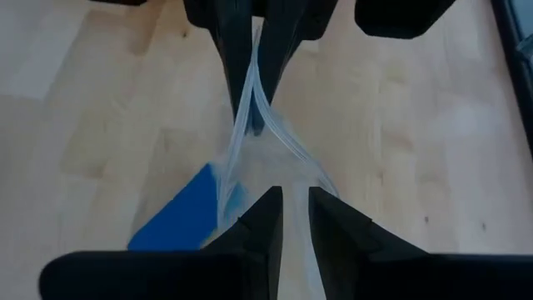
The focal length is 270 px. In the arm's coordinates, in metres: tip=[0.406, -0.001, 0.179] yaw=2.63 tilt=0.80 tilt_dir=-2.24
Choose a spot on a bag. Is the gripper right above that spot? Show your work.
Bag: at (269, 161)
Going straight down, the gripper lands at: (251, 243)
Error right in the picture ≈ 0.016 m
Error up in the picture ≈ 0.086 m
Picture right, in the arm's axes = (cos(yaw), sin(yaw)) = (cos(2.63), sin(2.63)) = (-0.872, 0.490)
Picture up, in the arm's axes = (-sin(yaw), cos(yaw)) = (-0.490, -0.872)
Move = error right · picture right + error up · picture up = 0.016 · (-0.872, 0.490) + 0.086 · (-0.490, -0.872) = (-0.056, -0.067) m
New position = tip + move = (0.406, -0.001) + (-0.056, -0.067) = (0.350, -0.068) m
Distance to move = √((-0.056)² + (-0.067)²) = 0.087 m
Lined up (within 0.02 m)? 0.087 ≥ 0.02, so no
